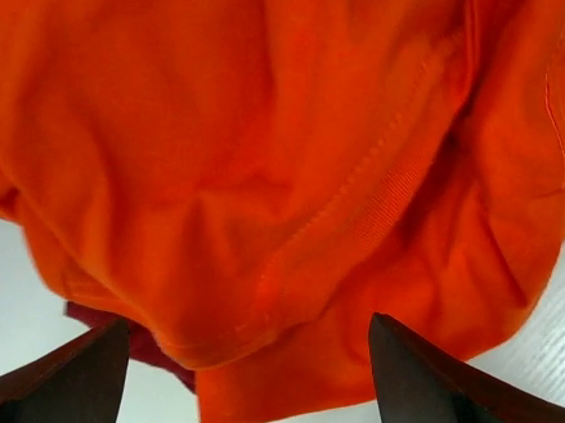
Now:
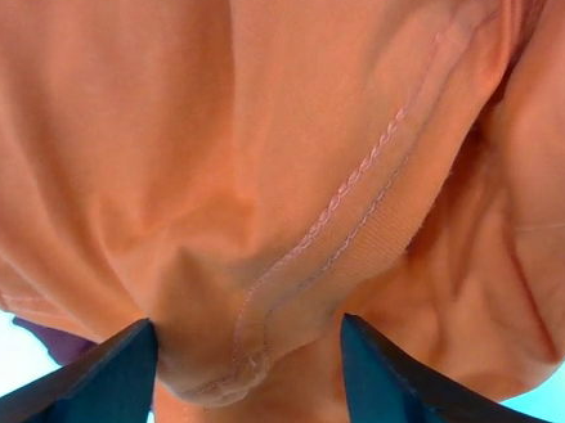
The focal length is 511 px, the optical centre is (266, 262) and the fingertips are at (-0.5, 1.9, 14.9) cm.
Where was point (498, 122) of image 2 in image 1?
[468, 131]
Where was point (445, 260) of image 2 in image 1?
[435, 240]
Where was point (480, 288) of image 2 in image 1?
[463, 256]
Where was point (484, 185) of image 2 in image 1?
[460, 181]
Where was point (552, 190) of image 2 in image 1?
[512, 176]
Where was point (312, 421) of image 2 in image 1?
[329, 380]
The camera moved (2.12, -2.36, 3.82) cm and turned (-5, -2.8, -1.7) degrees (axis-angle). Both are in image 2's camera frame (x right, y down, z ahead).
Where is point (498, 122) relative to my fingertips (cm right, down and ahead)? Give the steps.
Same point in image 1: (468, 131)
Lens distortion: small
Without the rotation = (468, 131) rotated by (5, 2.8, 1.7) degrees = (508, 86)
Shift in y = 86 - 122 = -36 px
Pixels from centre = 86 - 262 = -176 px
Depth = (focal length * move down - pixels from centre * move ahead) / shift = (511 * (-2.36) - (-176) * 3.82) / (-36) = (-1205.96 - (-672.32)) / (-36) = -533.64 / (-36) = 14.8 cm
Right of the camera = (x - centre x) * depth / focal length = (498 - 266) * 14.8 / 511 = 6.7 cm
Down from the camera = (y - centre y) * depth / focal length = (122 - 262) * 14.8 / 511 = -4.1 cm
Offset = (right, down, depth) - fingertips = (6.7, -4.1, 14.8) - (-0.5, 1.9, 14.9) = (7.2, -6.0, -0.1) cm
Between the fingers? no
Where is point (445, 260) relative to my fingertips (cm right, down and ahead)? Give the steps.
Same point in image 1: (435, 240)
Lens distortion: small
Without the rotation = (435, 240) rotated by (5, 2.8, 1.7) degrees = (466, 200)
Shift in y = 200 - 260 = -60 px
Pixels from centre = 200 - 262 = -62 px
Depth = (focal length * move down - pixels from centre * move ahead) / shift = (511 * (-2.36) - (-62) * 3.82) / (-60) = (-1205.96 - (-236.84)) / (-60) = -969.12 / (-60) = 16.2 cm
Right of the camera = (x - centre x) * depth / focal length = (445 - 266) * 16.2 / 511 = 5.7 cm
Down from the camera = (y - centre y) * depth / focal length = (260 - 262) * 16.2 / 511 = -0.1 cm
Offset = (right, down, depth) - fingertips = (5.7, -0.1, 16.2) - (-0.5, 1.9, 14.9) = (6.2, -2.0, 1.3) cm
Between the fingers? no
